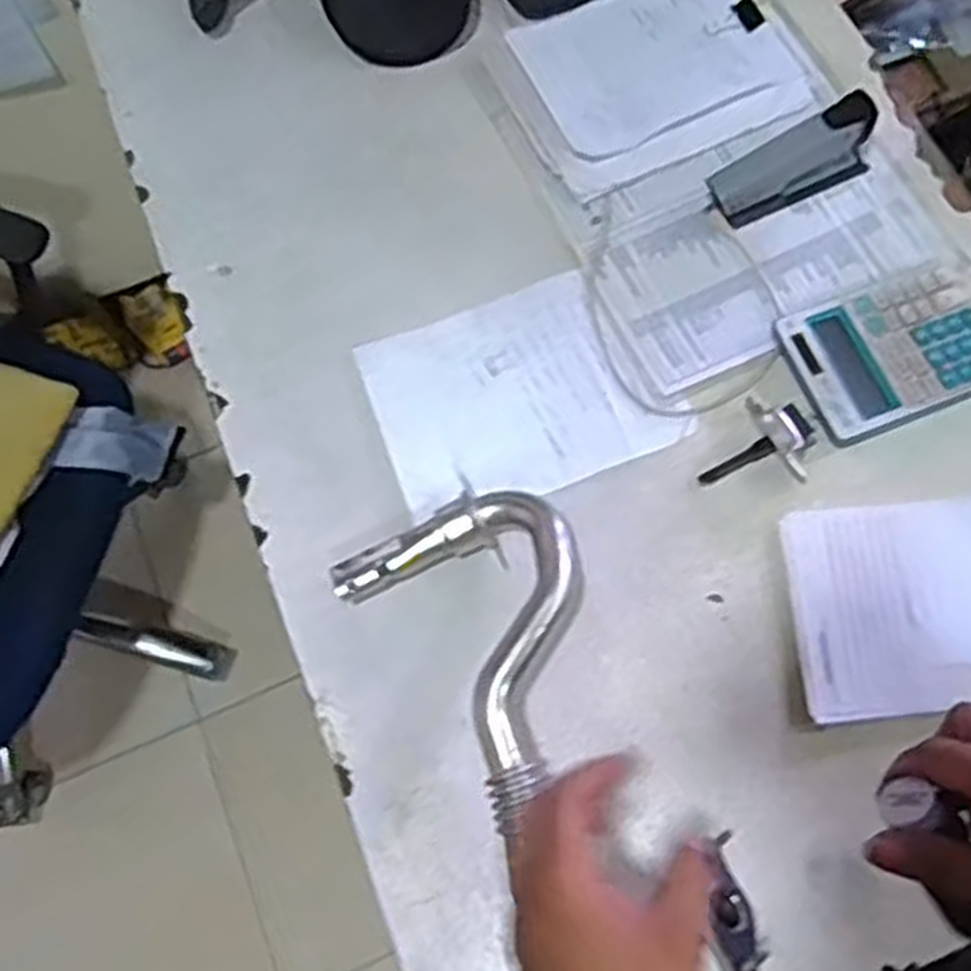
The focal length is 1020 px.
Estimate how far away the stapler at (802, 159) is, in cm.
76.3
